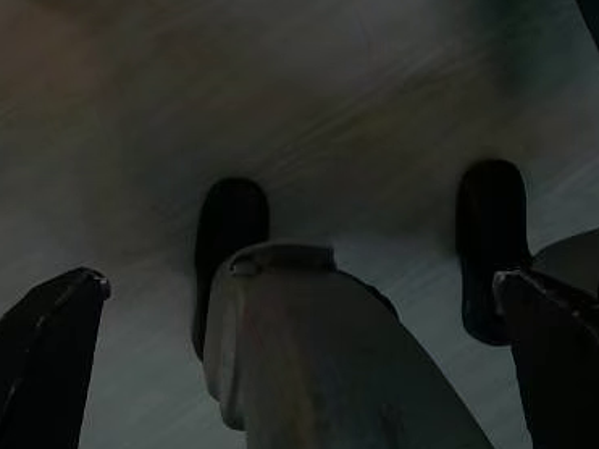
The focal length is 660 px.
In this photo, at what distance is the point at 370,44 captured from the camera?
2.056 feet

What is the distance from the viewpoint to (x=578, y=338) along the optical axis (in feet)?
0.292

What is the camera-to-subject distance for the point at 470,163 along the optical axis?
2.184 feet

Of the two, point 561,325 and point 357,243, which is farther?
point 357,243

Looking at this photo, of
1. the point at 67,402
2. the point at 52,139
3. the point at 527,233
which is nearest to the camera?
the point at 67,402

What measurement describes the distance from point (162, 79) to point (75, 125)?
9.2 cm

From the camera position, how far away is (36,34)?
57.9cm

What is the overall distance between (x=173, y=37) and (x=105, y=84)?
0.077m

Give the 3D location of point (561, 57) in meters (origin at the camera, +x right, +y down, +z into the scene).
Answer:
(0.257, -0.166, 0.661)

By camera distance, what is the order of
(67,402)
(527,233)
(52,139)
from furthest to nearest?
(527,233) → (52,139) → (67,402)

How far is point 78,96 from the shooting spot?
23.40 inches

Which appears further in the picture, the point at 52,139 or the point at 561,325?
the point at 52,139

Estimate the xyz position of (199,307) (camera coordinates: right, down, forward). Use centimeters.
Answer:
(-10.0, 8.1, 64.2)

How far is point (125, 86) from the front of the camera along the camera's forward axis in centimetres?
59.9

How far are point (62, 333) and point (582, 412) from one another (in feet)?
0.227

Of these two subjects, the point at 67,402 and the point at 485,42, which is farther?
the point at 485,42

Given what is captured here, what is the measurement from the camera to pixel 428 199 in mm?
665

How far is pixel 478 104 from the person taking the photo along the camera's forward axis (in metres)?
0.655

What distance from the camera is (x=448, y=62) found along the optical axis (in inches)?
25.26

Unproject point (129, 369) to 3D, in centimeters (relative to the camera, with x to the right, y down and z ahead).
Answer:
(-17.2, 14.5, 65.0)

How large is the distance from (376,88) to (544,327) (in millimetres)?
558

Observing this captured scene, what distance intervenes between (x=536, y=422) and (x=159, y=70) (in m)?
0.559

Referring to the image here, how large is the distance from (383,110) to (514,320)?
0.548 metres
